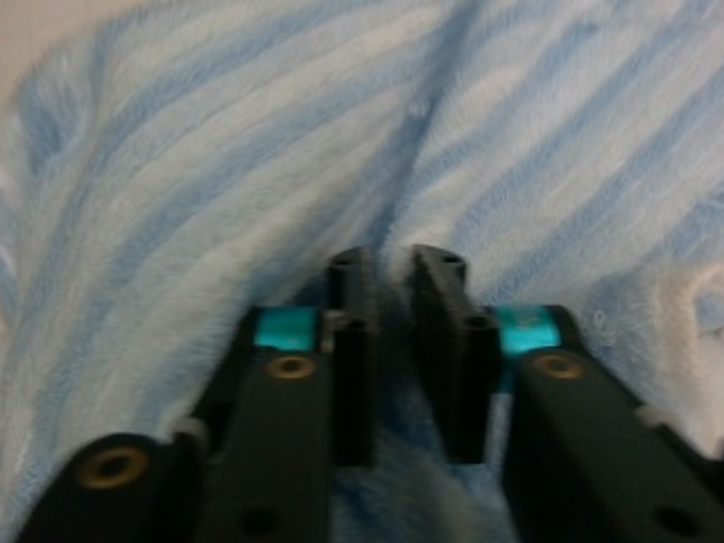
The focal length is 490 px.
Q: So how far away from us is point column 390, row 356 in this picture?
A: 102 mm.
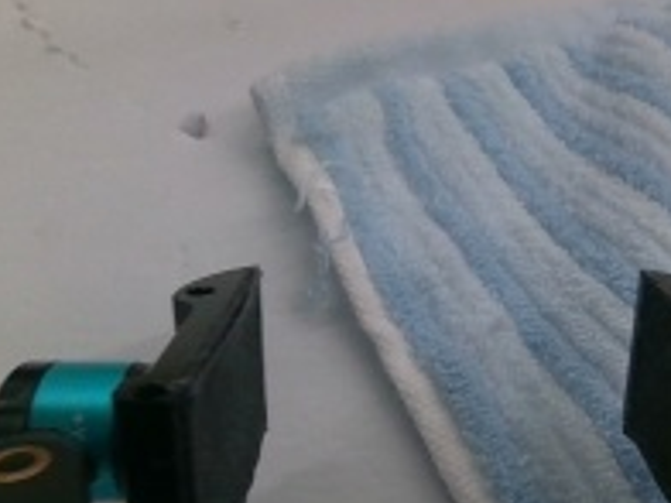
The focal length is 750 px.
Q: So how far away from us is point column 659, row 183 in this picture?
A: 163 mm.
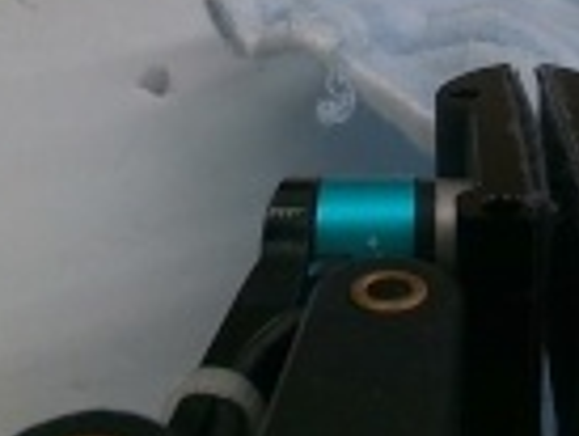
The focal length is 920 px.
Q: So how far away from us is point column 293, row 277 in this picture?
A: 83 mm.
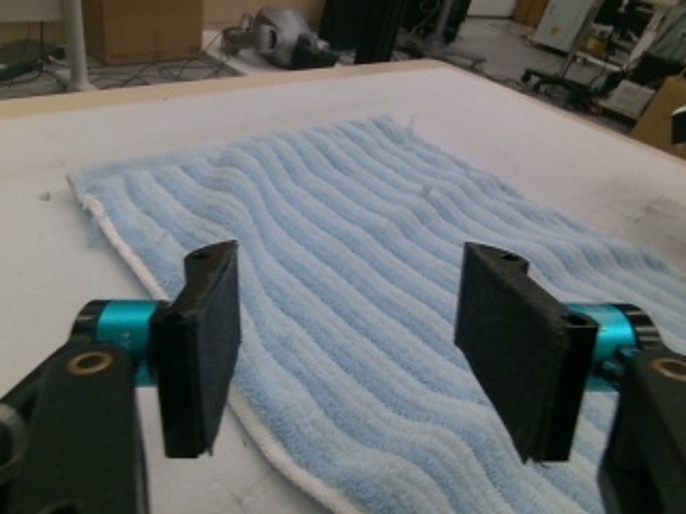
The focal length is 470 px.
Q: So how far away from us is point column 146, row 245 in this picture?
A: 204 mm.
